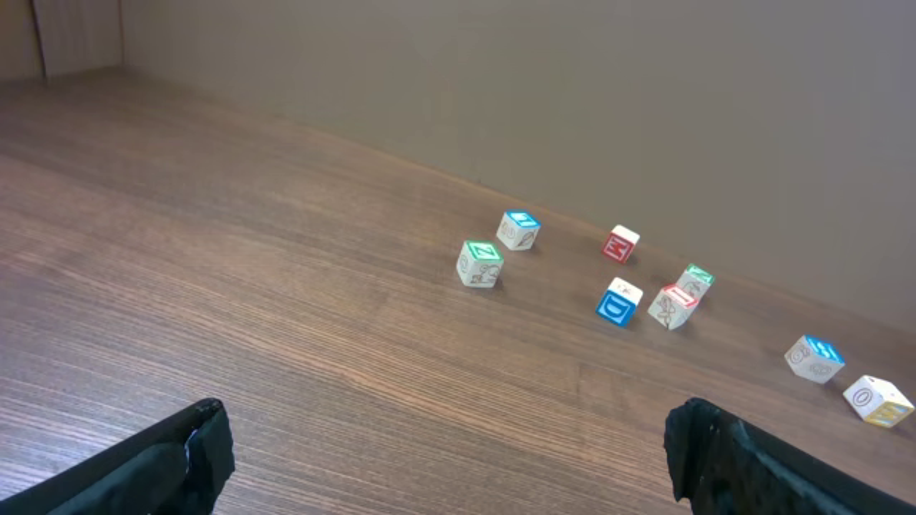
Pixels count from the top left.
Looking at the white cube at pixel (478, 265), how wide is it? 4.1 cm
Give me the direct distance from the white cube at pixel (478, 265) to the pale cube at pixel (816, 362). 34.5 cm
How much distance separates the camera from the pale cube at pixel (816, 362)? 44.7 cm
